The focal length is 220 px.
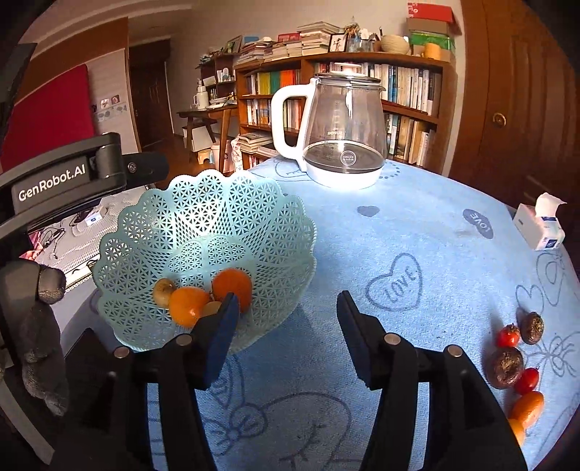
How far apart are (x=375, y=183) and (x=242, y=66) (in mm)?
1704

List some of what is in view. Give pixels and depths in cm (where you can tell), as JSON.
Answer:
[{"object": "tissue box", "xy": [540, 225]}, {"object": "glass kettle", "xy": [341, 138]}, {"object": "basket", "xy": [203, 203], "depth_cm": 25.9}]

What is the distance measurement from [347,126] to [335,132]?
2.0 centimetres

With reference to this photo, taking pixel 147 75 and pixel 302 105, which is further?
pixel 147 75

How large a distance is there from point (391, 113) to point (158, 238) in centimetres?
109.6

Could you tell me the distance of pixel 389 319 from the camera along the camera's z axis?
0.177 m

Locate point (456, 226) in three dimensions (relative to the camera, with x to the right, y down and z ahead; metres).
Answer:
(0.256, -0.017, 0.268)

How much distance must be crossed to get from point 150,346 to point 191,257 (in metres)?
0.119

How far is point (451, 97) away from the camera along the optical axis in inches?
25.23

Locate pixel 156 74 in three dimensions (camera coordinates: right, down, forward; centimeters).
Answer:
(-302.0, -375.8, 337.7)

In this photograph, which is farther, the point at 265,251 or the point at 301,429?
the point at 265,251

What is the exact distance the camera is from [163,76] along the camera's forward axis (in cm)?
354.8

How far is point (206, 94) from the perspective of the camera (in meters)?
1.812

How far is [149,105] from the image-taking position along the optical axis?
12.048 feet

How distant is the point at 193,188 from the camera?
253mm

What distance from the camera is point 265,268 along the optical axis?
0.220 meters

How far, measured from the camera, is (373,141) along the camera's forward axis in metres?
0.309

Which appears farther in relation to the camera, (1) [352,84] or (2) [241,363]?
(1) [352,84]
